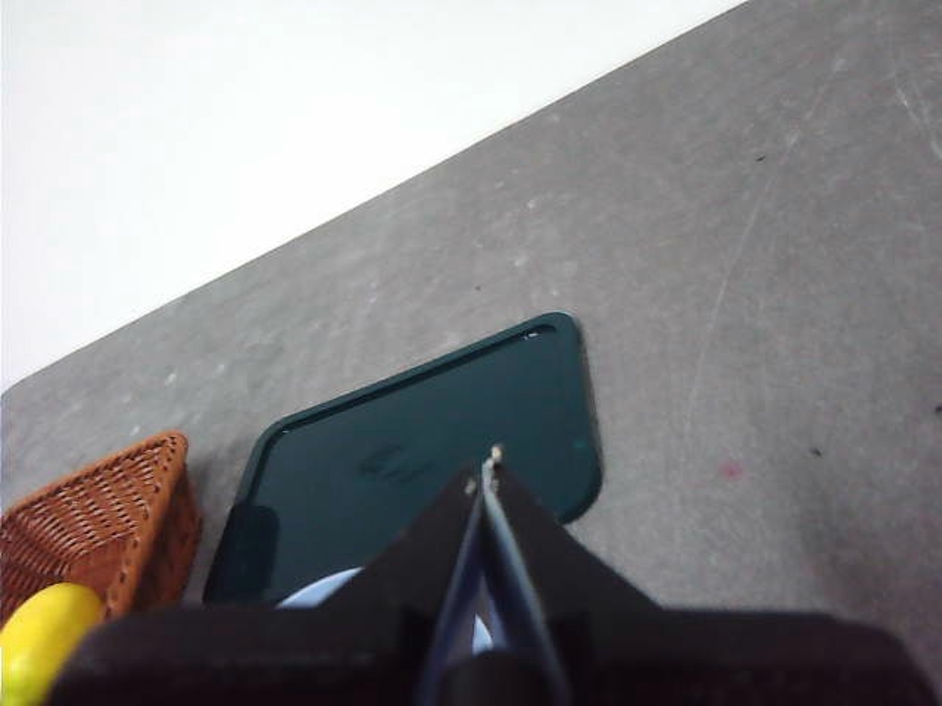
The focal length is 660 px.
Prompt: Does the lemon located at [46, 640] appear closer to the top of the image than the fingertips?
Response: No.

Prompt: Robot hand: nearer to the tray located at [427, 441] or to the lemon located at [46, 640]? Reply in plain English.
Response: Of the tray located at [427, 441] and the lemon located at [46, 640], the manipulator's fingertips sit nearer to the tray.

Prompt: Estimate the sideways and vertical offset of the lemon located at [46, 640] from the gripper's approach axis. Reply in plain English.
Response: Aligning the claw with the lemon located at [46, 640] in the end effector's frame takes 24.9 cm to the left and 21.8 cm down.

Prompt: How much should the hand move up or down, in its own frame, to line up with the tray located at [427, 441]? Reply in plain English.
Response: The TCP, moving up or down in the tool frame to center on the tray located at [427, 441], needs to go 13.2 cm down.

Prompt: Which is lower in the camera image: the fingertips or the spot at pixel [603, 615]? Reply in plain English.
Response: In the camera image, the spot at pixel [603, 615] appears lower than the fingertips.

